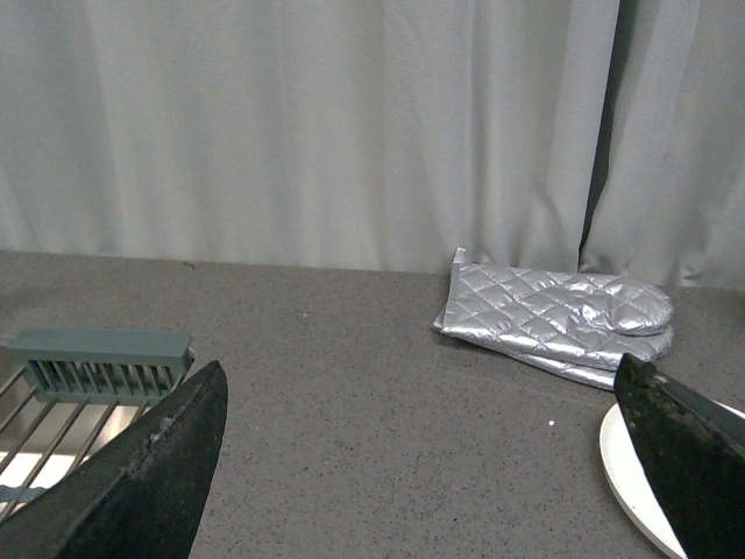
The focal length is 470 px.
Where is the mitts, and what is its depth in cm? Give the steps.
Position in the image: (559, 318)
Opposite edges: (448, 291), (669, 346)
Apparent span = sqrt((669 - 448)^2 + (346 - 291)^2) = 228 px
Physical span ≈ 25.1 cm
Depth = focal length * physical span / apparent span = 470 * 25.1 / 228 = 51.7 cm
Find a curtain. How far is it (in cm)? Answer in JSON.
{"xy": [292, 129], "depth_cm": 56.5}
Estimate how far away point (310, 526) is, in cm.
34.9
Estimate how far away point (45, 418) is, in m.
0.466
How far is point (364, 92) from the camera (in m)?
0.535
